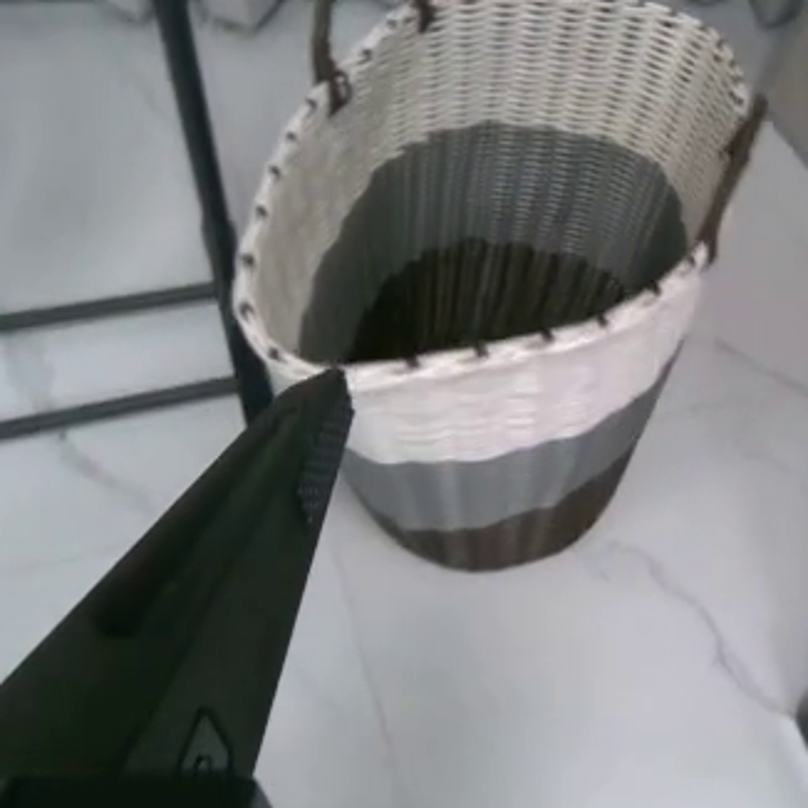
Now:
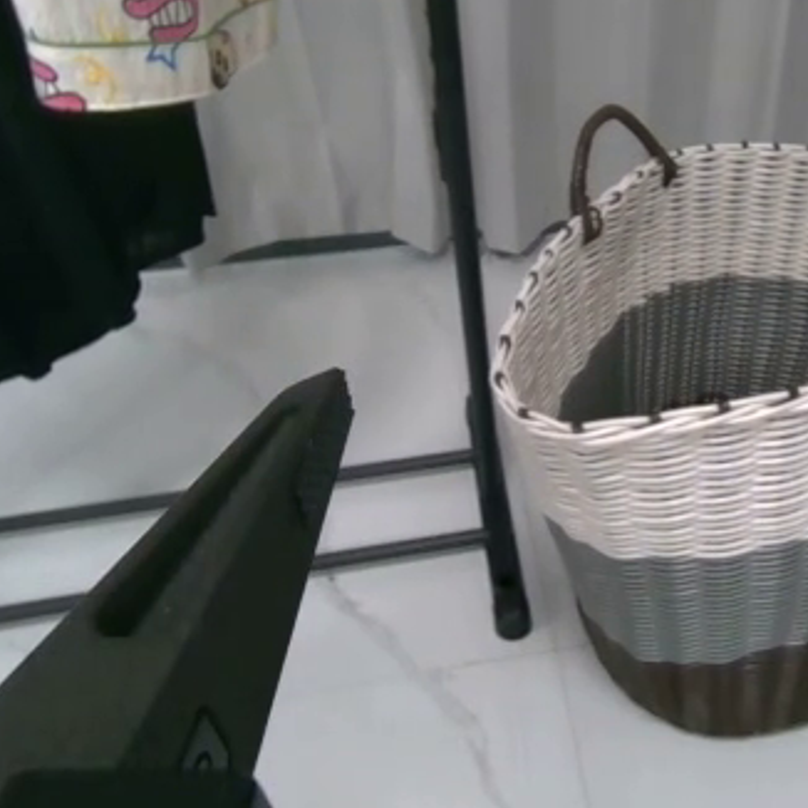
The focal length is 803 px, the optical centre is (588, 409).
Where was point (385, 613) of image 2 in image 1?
[128, 472]
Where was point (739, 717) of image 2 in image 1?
[498, 556]
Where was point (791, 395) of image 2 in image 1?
[546, 338]
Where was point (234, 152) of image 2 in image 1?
out of view
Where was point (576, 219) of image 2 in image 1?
[320, 87]
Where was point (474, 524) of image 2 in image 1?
[221, 372]
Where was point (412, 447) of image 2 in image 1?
[138, 277]
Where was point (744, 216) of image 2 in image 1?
[509, 63]
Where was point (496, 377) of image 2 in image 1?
[241, 307]
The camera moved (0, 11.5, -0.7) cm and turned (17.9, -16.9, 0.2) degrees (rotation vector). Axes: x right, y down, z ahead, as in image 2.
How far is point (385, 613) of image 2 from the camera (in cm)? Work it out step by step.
Same point in image 1: (128, 472)
Lens distortion: small
Without the rotation = (128, 472) rotated by (-17.9, 16.9, -0.2) degrees = (385, 719)
Disparity in y = 719 - 613 = 106 px
Pixels from centre = 719 - 409 = 310 px
Depth = (focal length · move down - pixels from centre · move ahead) / disparity = (803 · 11.5 - 310 · (-0.7)) / 106 = (9234.5 - (-217)) / 106 = 9451.5 / 106 = 89.2 cm
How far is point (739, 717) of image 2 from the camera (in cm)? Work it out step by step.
Same point in image 1: (498, 556)
Lens distortion: small
Without the rotation = (498, 556) rotated by (-17.9, 16.9, -0.2) degrees = (744, 846)
Disparity in y = 846 - 717 = 129 px
Pixels from centre = 846 - 409 = 437 px
Depth = (focal length · move down - pixels from centre · move ahead) / disparity = (803 · 11.5 - 437 · (-0.7)) / 129 = (9234.5 - (-305.9)) / 129 = 9540.4 / 129 = 74.0 cm
